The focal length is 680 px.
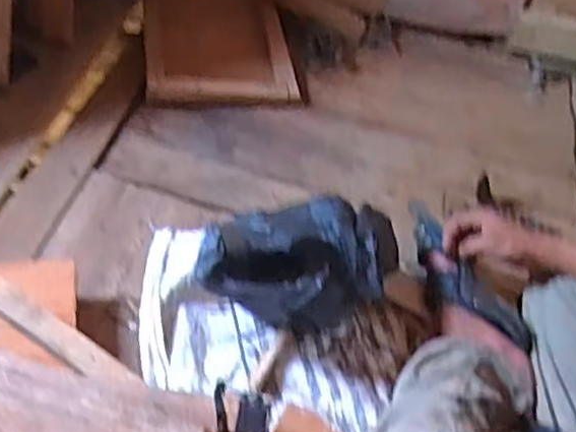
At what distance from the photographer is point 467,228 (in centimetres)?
96.2

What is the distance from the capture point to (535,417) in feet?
3.001

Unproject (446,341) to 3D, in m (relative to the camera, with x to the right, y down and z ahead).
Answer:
(0.208, 0.165, 0.931)

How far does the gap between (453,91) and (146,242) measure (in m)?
0.703

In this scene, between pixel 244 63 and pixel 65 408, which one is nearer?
pixel 65 408

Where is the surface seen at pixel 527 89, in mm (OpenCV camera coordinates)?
(481, -255, 1441)

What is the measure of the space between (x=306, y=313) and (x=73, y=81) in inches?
25.79

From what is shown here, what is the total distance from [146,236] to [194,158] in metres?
0.190

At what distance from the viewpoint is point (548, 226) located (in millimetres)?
1165

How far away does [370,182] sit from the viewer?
1168mm

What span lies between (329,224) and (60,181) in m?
0.454

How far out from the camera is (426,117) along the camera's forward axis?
1.304 m

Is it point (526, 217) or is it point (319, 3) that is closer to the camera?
point (526, 217)

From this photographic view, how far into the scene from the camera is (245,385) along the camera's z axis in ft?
2.943

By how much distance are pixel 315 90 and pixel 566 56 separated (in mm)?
564

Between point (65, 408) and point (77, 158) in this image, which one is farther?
point (77, 158)

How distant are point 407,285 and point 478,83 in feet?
1.842

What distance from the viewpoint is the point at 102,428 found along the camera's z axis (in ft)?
2.237

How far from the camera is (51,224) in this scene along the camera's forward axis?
100.8cm

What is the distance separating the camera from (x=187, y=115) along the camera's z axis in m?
1.207

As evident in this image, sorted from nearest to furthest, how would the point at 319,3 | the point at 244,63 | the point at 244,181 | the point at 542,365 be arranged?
the point at 542,365, the point at 244,181, the point at 244,63, the point at 319,3

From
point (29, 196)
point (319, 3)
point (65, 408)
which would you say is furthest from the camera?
point (319, 3)

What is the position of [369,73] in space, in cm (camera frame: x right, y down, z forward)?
(15.6, -27.8, 135.8)
